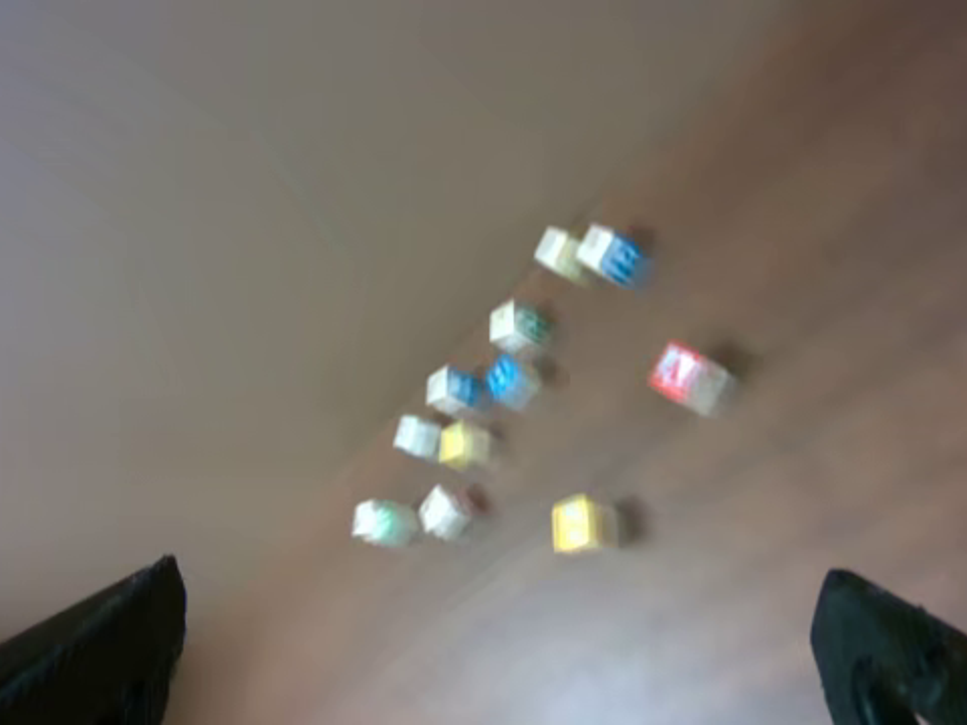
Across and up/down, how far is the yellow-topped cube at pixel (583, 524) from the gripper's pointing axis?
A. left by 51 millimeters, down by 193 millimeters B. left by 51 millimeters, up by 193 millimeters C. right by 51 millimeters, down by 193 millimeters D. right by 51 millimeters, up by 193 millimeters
C. right by 51 millimeters, down by 193 millimeters
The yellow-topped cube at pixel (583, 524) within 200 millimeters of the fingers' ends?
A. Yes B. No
B. No
